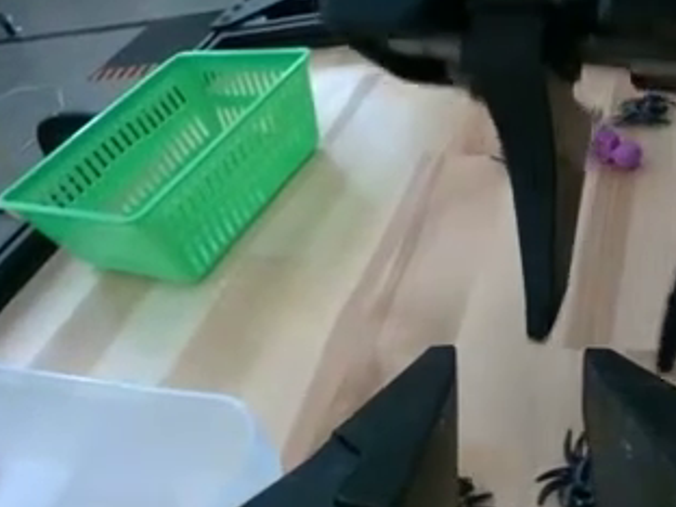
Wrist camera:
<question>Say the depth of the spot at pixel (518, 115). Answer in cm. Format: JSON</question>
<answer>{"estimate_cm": 18.0}</answer>
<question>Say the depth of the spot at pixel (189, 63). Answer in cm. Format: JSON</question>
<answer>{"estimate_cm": 46.2}</answer>
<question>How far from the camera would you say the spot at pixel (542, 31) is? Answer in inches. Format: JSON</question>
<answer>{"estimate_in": 6.8}</answer>
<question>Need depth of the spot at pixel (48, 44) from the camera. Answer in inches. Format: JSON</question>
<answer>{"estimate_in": 149.6}</answer>
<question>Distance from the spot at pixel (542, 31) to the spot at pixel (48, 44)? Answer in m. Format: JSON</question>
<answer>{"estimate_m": 4.038}</answer>
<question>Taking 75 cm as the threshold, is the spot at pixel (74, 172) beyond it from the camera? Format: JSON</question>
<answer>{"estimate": false}</answer>
